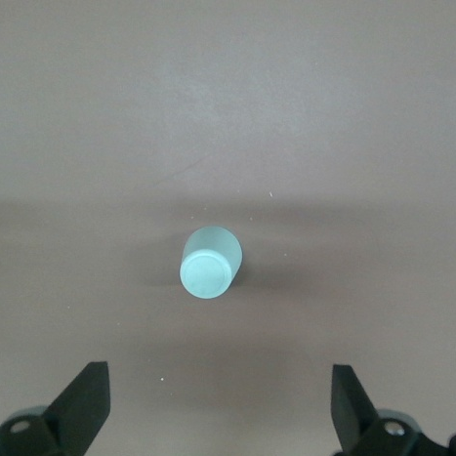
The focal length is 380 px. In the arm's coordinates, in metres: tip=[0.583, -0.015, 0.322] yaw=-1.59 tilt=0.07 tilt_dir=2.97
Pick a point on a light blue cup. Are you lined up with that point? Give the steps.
Light blue cup: at (213, 253)
Spot straight below the gripper: (241, 234)
Gap right in the picture ~ -0.028 m
Gap up in the picture ~ -0.005 m
Picture right, in the arm's axes = (cos(yaw), sin(yaw)) = (cos(-1.59), sin(-1.59)) = (-0.019, -1.000)
Picture up, in the arm's axes = (-sin(yaw), cos(yaw)) = (1.000, -0.019)
Move = gap right * picture right + gap up * picture up = -0.028 * (-0.019, -1.000) + (-0.005) * (1.000, -0.019) = (-0.004, 0.028) m
Target = tip + move = (0.583, -0.015) + (-0.004, 0.028) = (0.579, 0.013) m
Distance to move = sqrt((-0.004)**2 + 0.028**2) = 0.028 m
Lined up (within 0.02 m)? 0.028 >= 0.02, so no
